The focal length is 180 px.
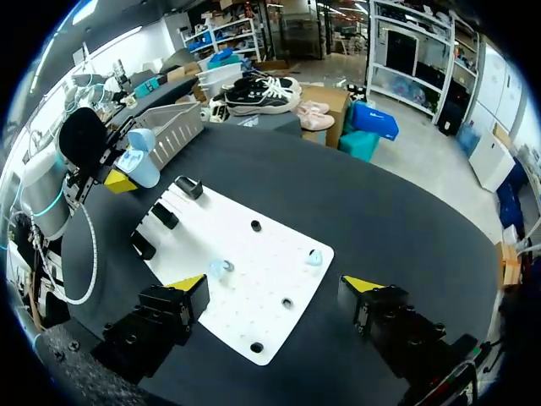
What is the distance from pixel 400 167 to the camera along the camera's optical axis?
1237 mm

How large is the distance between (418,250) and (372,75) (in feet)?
9.66

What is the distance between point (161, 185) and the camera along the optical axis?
0.32 m

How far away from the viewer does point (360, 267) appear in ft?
0.62

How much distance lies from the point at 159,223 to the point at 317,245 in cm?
24.7

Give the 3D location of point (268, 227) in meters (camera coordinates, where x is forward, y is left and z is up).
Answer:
(0.226, 0.007, -0.019)

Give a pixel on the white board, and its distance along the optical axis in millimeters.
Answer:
[212,222], 240 millimeters

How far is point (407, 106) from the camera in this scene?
1827mm

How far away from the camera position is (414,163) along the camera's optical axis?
1.24 m

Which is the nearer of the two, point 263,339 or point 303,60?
point 263,339

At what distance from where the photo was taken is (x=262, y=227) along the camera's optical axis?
0.743 feet

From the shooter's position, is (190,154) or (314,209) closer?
(314,209)

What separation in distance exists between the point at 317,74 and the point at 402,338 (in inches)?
145.69

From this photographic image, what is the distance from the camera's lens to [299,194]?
257mm

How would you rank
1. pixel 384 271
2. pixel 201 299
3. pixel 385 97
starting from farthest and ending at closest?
1. pixel 385 97
2. pixel 384 271
3. pixel 201 299

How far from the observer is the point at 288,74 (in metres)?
2.05

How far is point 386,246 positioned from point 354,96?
1463mm

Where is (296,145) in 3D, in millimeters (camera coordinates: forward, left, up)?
(319, -42, 127)
